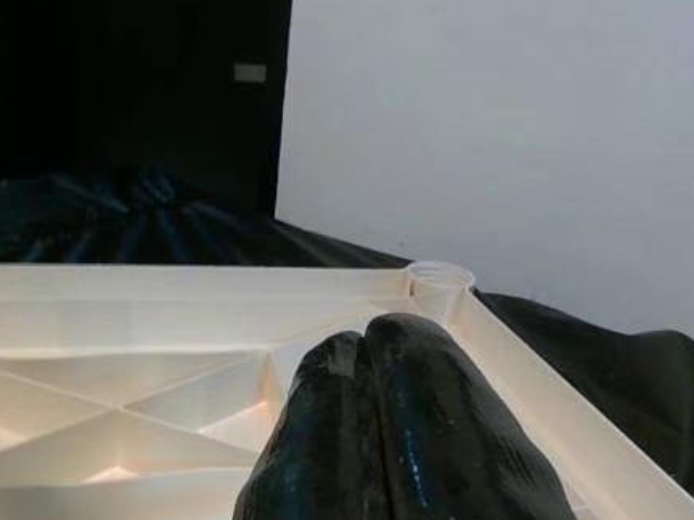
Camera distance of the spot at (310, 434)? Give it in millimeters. It's 67 millimeters away.
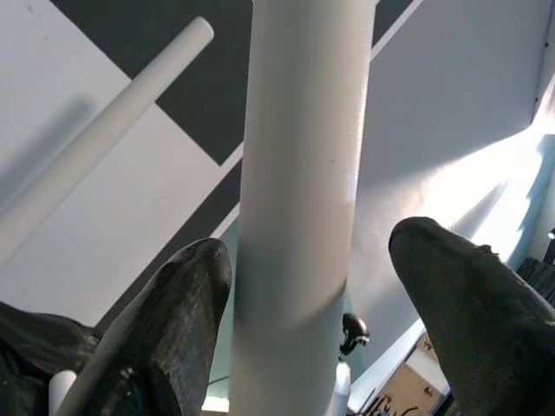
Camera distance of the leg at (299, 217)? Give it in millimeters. It's 88 millimeters away.
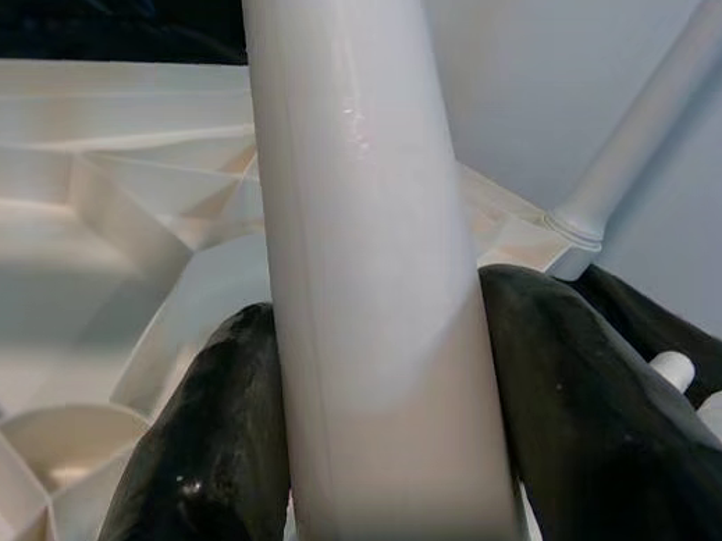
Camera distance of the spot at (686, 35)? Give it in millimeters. It's 443 millimeters away.
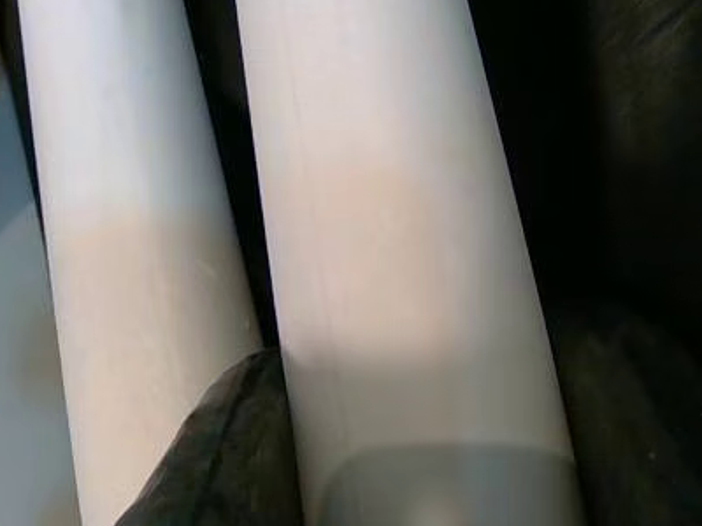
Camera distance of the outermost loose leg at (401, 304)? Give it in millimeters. It's 80 millimeters away.
